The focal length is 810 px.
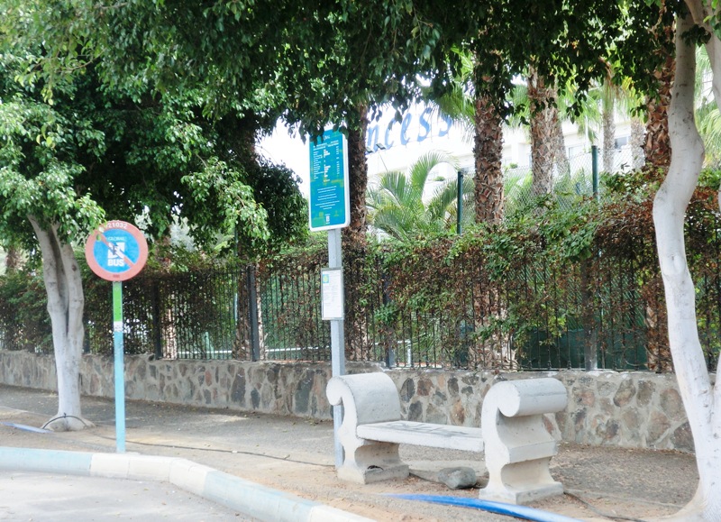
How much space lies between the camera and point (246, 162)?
13.4 metres

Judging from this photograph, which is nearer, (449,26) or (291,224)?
(449,26)

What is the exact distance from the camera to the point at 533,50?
8.70 meters

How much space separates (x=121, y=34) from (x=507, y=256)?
5.02 metres

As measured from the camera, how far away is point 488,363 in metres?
10.3

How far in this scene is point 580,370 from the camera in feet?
30.8

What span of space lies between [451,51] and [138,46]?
3.23 metres

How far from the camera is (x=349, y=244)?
11.9m

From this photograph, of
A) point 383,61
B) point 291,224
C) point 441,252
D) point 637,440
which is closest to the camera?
point 383,61

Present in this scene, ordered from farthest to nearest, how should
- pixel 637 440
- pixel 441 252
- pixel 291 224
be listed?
pixel 291 224, pixel 441 252, pixel 637 440

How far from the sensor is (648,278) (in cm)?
875

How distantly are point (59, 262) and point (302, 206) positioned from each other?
161 inches

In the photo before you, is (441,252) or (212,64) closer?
(212,64)

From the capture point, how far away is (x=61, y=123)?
34.7 feet

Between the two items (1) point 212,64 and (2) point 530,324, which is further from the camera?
(2) point 530,324

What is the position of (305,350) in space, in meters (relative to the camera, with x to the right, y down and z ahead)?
(-0.86, 1.38, 12.61)

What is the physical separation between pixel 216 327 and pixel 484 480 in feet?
25.7

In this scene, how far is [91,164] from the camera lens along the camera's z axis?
11.7m

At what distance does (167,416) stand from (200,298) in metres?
2.34

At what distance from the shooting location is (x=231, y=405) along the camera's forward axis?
13523mm

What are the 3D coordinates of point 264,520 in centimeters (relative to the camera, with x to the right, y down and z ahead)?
(-79, 215, 672)

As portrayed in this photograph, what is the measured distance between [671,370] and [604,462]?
132cm

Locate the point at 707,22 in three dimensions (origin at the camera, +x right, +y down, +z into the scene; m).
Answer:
(2.50, -1.72, 5.86)
